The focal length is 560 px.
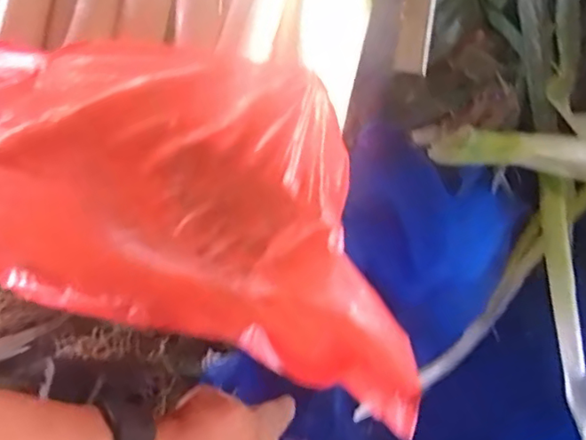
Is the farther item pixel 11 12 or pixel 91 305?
pixel 91 305

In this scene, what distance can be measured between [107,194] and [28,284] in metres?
0.153

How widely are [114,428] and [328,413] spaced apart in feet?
0.744

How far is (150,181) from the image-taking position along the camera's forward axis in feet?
0.816

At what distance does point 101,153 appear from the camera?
0.815ft

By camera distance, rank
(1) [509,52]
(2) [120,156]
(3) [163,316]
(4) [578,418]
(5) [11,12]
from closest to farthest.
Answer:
(2) [120,156], (5) [11,12], (3) [163,316], (4) [578,418], (1) [509,52]

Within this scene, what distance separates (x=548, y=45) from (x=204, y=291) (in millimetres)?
525

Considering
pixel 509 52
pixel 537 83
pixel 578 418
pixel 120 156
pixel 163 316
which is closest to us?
pixel 120 156

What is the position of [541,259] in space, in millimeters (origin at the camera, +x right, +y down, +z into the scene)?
(230, 36, 541)

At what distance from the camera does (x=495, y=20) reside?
0.680 meters

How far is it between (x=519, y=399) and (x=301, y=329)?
29.7cm

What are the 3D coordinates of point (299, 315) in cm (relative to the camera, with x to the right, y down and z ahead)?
(0.3, 4.6, 27.2)

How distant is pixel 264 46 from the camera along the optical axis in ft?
0.908

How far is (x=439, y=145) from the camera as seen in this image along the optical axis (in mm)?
550

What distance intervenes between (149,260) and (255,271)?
5.1 centimetres

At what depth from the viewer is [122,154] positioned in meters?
0.248

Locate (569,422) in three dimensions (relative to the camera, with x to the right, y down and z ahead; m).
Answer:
(0.223, 0.164, 0.473)

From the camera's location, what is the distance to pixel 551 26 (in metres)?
0.637

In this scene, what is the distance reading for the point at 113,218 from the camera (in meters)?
0.255

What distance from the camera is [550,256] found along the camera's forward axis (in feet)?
1.756

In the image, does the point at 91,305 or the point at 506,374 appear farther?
the point at 506,374

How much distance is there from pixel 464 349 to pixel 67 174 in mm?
393

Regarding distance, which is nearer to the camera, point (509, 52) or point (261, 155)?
point (261, 155)
